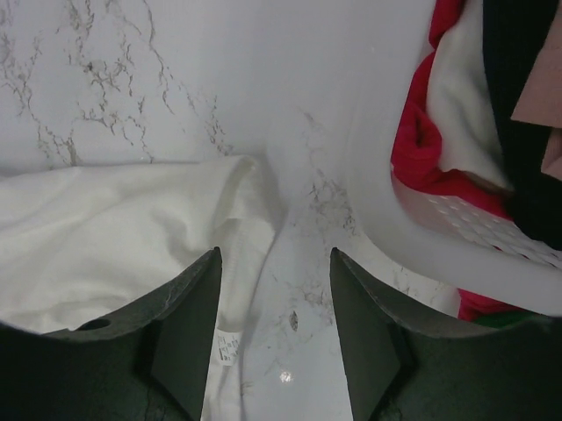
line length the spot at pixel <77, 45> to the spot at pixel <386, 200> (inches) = 8
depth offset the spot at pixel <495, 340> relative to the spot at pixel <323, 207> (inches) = -7
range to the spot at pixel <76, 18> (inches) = 8
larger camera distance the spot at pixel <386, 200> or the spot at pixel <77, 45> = spot at pixel <77, 45>
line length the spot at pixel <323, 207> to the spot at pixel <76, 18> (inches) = 8
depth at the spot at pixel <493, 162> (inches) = 6
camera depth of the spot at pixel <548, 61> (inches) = 5
